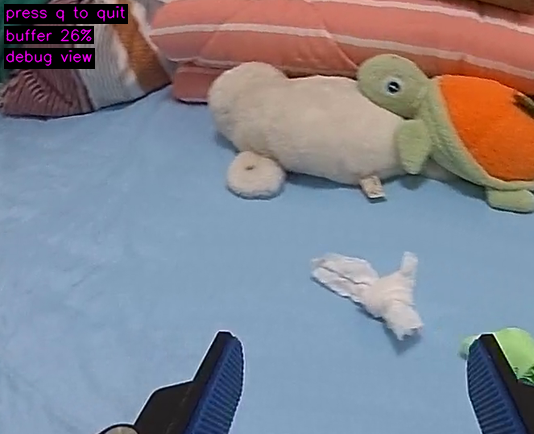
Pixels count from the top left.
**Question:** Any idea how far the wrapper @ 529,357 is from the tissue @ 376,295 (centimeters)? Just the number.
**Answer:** 13.9

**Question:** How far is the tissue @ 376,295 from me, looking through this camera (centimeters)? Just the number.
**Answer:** 40.9

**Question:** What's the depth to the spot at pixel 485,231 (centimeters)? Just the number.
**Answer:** 47.8

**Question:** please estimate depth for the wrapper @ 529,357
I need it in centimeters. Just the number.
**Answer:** 32.7

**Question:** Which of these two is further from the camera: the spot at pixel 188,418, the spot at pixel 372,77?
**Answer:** spot at pixel 372,77

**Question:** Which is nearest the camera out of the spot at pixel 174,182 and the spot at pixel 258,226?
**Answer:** spot at pixel 258,226

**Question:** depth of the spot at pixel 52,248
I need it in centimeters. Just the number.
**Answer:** 57.6

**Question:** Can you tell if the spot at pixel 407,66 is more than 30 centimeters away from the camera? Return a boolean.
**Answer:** True

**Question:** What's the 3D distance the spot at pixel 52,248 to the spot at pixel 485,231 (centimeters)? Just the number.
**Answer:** 50.4

